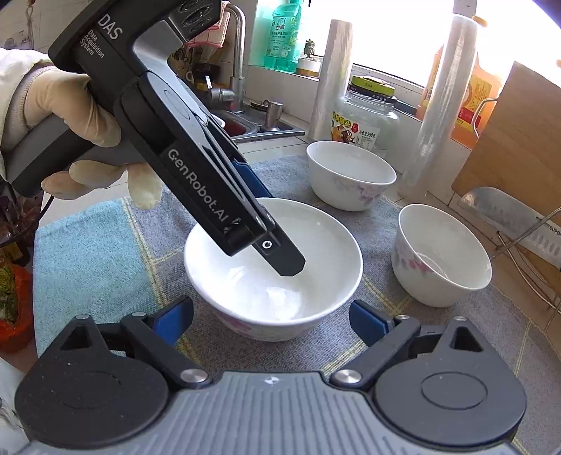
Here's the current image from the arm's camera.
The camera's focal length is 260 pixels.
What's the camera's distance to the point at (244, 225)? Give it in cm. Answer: Approximately 10.3 centimeters
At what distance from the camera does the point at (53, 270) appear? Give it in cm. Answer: Approximately 17.4 centimeters
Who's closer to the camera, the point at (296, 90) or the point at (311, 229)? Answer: The point at (311, 229)
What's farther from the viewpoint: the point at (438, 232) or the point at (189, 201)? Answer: The point at (438, 232)
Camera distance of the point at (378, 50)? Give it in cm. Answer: Approximately 47.9 centimeters
